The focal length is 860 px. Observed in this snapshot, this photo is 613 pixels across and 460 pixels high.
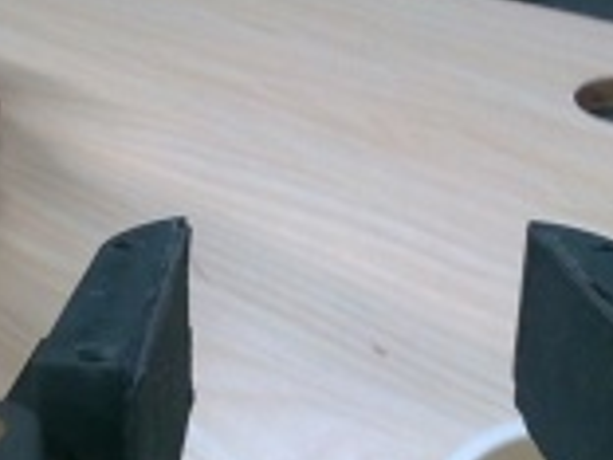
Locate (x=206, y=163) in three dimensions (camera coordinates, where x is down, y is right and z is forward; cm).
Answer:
(-3.2, -4.8, 41.1)

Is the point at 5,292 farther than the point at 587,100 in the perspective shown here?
No

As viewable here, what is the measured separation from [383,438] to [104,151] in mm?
224

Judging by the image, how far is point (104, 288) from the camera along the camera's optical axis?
8.5 cm

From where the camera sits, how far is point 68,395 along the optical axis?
2.79 inches

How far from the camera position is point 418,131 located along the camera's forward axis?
42.4cm

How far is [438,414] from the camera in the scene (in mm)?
282

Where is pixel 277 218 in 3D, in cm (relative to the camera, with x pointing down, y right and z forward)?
(-0.5, -1.3, 37.3)

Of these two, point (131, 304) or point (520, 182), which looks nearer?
point (131, 304)

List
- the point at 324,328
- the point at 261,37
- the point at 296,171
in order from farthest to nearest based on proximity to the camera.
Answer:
the point at 261,37 → the point at 296,171 → the point at 324,328

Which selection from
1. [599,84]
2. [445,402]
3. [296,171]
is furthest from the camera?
[599,84]

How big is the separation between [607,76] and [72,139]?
0.926 ft

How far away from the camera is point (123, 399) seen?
7.1cm

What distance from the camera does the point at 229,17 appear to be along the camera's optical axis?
0.549 metres

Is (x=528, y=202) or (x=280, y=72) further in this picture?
(x=280, y=72)

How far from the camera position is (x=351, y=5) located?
0.552 m

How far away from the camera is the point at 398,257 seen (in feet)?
1.139

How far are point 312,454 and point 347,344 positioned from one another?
0.164 ft

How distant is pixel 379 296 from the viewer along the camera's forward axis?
0.328m

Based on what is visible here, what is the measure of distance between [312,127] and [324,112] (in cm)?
1.6

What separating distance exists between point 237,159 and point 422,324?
141 millimetres

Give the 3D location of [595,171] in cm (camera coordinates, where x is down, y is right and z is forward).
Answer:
(-2.6, 12.9, 38.6)

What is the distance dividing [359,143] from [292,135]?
34mm
